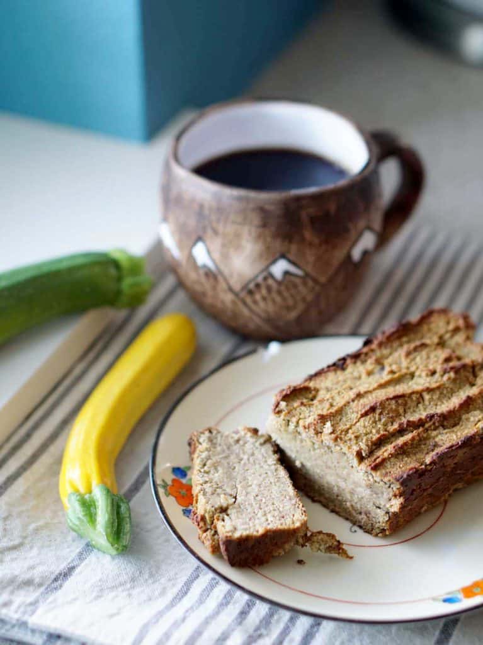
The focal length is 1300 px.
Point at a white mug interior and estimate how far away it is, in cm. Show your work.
Position in the image: (272, 133)
Endpoints: (184, 131), (361, 135)
Size in the image = √((361 − 184)² + (135 − 131)²) = 177 px
Real size ≈ 8.3 cm
Distance from the camera = focal length × real size ÷ size in the image = 1300 × 8.3 ÷ 177 = 61.0 cm
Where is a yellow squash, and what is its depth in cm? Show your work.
Position in the image: (116, 428)
Endpoints: (76, 532), (170, 313)
Size in the image = √((170 − 76)² + (532 − 313)²) = 238 px
Real size ≈ 9.9 cm
Distance from the camera = focal length × real size ÷ size in the image = 1300 × 9.9 ÷ 238 = 54.1 cm
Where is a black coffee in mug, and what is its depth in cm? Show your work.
Position in the image: (271, 169)
Endpoints: (194, 168), (347, 173)
Size in the image = √((347 − 194)² + (173 − 168)²) = 153 px
Real size ≈ 7.2 cm
Distance from the camera = focal length × real size ÷ size in the image = 1300 × 7.2 ÷ 153 = 61.2 cm
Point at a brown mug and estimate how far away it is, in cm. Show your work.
Position in the image: (279, 227)
Endpoints: (175, 268), (414, 152)
Size in the image = √((414 − 175)² + (268 − 152)²) = 266 px
Real size ≈ 11.8 cm
Distance from the camera = focal length × real size ÷ size in the image = 1300 × 11.8 ÷ 266 = 57.7 cm
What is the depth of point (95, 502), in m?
0.505
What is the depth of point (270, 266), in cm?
56.0
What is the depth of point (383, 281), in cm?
65.0
